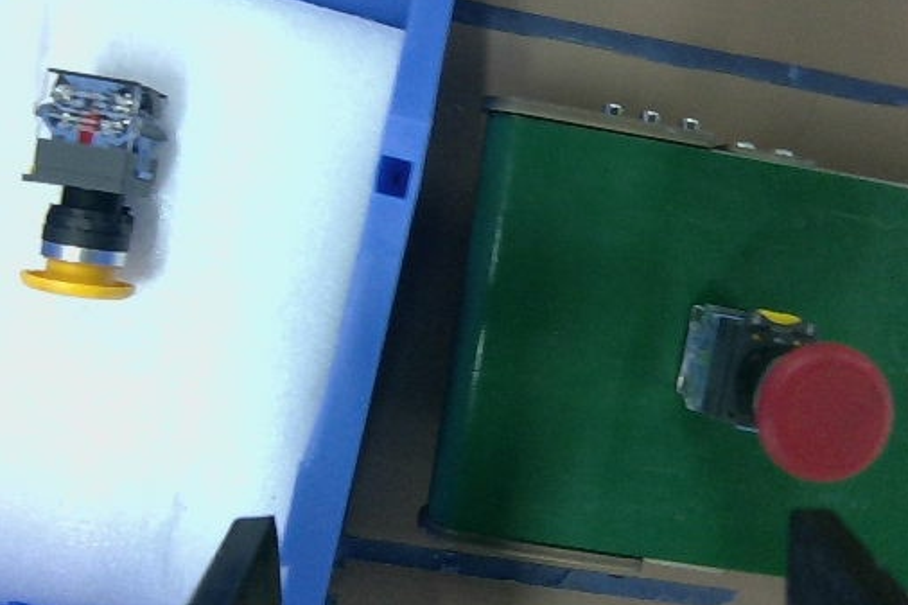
Question: Set the gripper width for the red-capped button at (822, 395): how wide is it?
Answer: 0.038 meters

Question: the depth at the red-capped button at (822, 395)?
Answer: 0.236 meters

